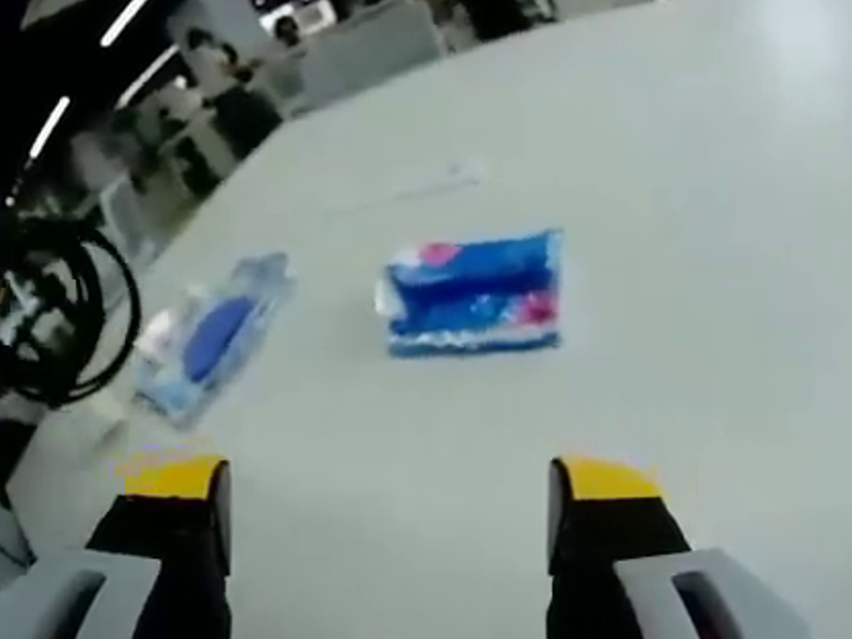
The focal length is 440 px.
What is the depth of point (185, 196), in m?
4.516
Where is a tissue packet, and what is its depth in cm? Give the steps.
Pixel: (475, 292)
Edge pixels: (376, 307), (560, 287)
Span in pixels = √((560 - 376)² + (307 - 287)²) = 185 px
Actual span ≈ 13.7 cm
Depth = focal length · actual span / span in pixels = 440 · 13.7 / 185 = 32.6 cm
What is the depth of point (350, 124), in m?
0.872
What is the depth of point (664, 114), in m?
0.369
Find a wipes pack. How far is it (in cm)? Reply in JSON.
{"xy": [210, 337], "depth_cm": 45.5}
